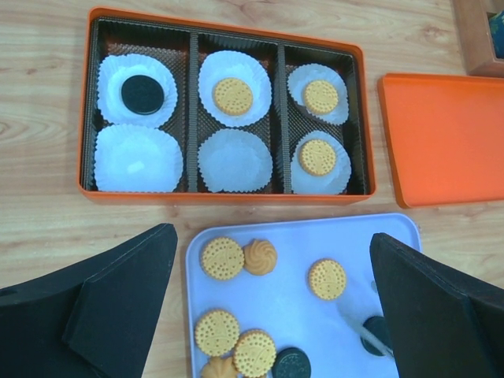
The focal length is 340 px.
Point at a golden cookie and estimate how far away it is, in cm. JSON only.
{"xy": [216, 327], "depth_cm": 36.4}
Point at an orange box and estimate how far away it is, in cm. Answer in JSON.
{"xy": [177, 39], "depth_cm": 39.0}
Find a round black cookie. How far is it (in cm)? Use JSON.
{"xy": [293, 360], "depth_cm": 37.9}
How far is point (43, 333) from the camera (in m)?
0.065
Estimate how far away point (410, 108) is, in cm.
51.0
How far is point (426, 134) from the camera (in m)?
0.510
